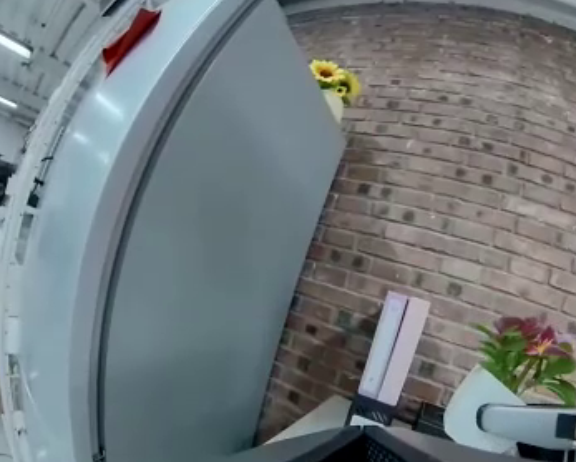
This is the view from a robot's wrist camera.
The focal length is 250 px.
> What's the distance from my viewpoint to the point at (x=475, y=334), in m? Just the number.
0.490
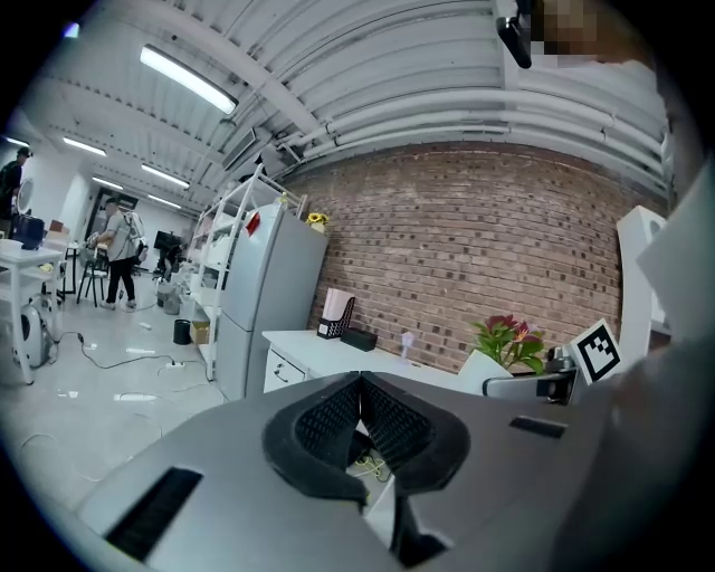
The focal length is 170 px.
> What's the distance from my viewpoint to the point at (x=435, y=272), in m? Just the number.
1.042
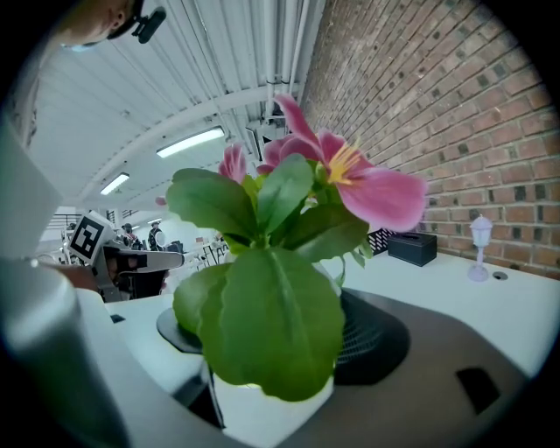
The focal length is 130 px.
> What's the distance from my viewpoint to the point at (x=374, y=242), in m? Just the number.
0.605
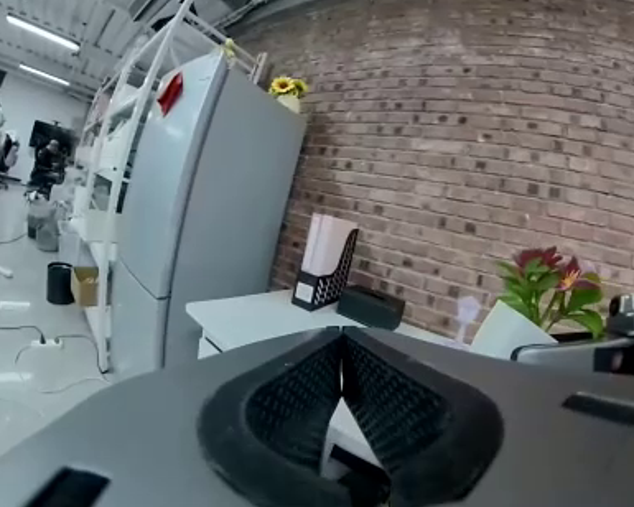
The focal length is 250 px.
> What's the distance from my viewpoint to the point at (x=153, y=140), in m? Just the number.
0.839
